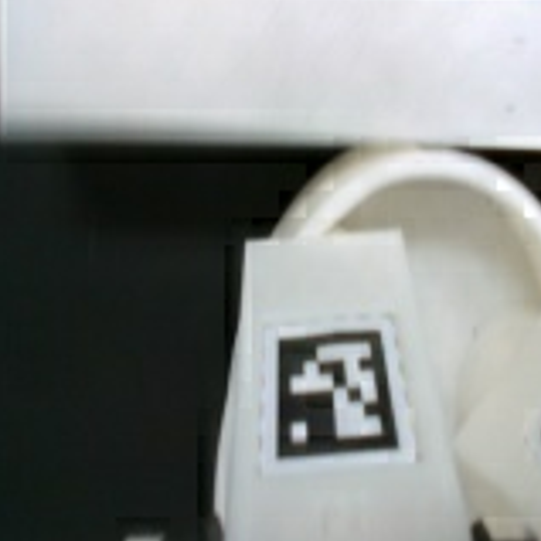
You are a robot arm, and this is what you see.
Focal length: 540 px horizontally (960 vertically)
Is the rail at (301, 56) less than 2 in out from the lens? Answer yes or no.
no
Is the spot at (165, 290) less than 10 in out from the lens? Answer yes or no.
yes
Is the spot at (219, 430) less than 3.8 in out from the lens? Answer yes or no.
no
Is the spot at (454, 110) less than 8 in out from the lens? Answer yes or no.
yes
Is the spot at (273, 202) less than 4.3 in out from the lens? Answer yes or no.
no
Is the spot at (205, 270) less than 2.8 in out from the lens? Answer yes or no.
no
